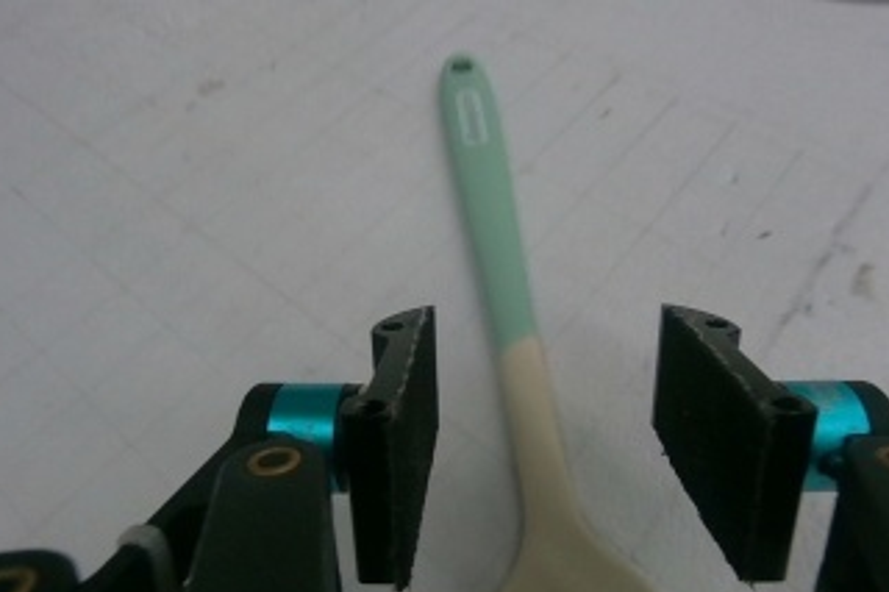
The teal handle is at a depth of 17.3 centimetres.
In reality, the teal handle is 1.3 centimetres wide.
